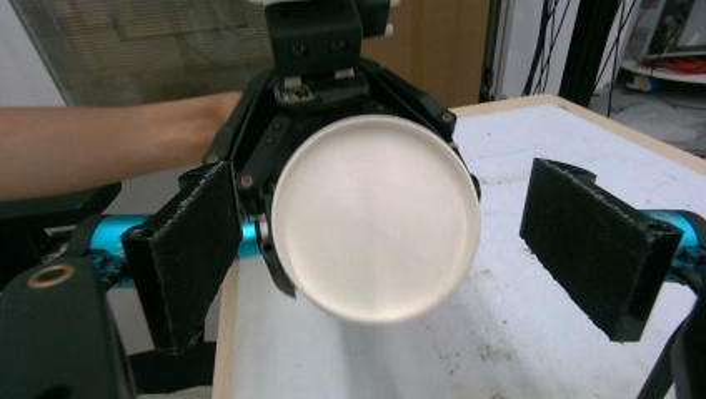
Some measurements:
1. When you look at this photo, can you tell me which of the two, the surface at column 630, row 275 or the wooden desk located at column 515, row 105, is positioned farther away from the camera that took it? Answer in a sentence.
Between the surface at column 630, row 275 and the wooden desk located at column 515, row 105, the object deeper in the scene is the wooden desk located at column 515, row 105.
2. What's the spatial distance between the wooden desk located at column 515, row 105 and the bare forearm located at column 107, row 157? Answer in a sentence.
The distance separating the wooden desk located at column 515, row 105 and the bare forearm located at column 107, row 157 is roughly 59.9 centimeters.
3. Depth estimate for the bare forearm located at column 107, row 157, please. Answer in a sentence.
The scene depth at the bare forearm located at column 107, row 157 is 31.7 centimeters.
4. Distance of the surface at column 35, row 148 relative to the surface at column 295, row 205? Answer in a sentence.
The distance of the surface at column 295, row 205 from the surface at column 35, row 148 is about 31.7 centimeters.
